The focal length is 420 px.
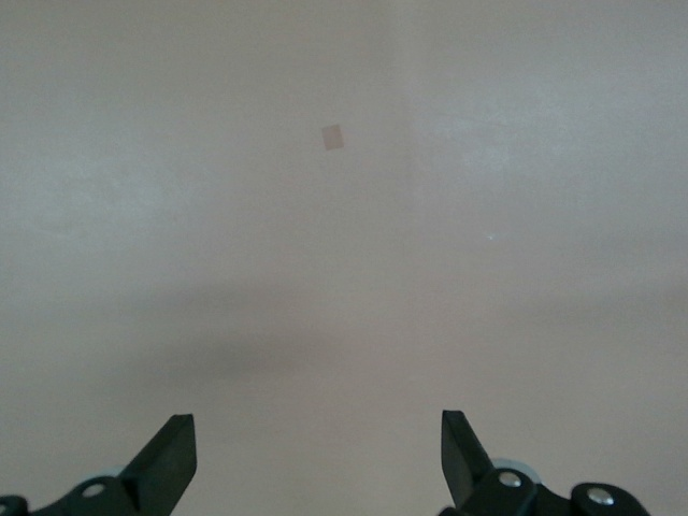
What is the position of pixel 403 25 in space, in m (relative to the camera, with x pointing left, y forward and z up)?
(-0.070, 0.512, 0.294)

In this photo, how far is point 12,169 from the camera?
0.546 metres

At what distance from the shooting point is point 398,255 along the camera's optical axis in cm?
55.5

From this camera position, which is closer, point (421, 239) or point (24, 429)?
point (421, 239)

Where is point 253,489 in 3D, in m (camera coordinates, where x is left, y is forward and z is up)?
(0.139, 0.610, -0.334)

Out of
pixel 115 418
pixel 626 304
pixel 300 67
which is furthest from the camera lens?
pixel 115 418

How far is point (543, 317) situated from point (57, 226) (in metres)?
0.669

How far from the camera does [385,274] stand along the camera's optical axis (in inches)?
22.02

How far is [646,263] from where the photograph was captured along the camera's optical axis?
21.67 inches

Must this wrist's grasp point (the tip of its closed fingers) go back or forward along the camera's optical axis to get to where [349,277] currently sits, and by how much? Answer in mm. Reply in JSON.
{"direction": "forward", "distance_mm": 397}

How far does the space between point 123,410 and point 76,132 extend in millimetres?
387

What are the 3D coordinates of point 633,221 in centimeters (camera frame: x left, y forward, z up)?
(-37.7, 54.3, 5.4)

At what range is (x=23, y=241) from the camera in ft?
1.836

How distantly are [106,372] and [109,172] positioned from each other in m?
0.279

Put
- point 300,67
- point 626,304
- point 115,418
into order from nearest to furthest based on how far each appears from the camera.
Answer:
point 300,67 < point 626,304 < point 115,418

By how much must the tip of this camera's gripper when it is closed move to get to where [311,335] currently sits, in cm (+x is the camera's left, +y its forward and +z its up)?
(3.9, 41.0, -3.8)

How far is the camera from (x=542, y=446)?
59.2 centimetres

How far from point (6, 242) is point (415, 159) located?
0.560 metres

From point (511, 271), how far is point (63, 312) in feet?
2.020

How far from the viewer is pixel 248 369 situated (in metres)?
0.583

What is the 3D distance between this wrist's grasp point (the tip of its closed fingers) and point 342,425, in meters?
0.461

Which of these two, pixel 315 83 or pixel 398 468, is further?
pixel 398 468

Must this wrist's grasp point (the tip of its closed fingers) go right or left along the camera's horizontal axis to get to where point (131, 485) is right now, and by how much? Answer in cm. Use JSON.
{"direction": "left", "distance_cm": 4.8}

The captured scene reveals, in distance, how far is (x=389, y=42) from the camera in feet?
1.690

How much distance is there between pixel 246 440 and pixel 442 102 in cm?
53.5

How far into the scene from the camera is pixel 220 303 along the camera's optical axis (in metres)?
0.569

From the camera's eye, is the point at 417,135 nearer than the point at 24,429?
Yes
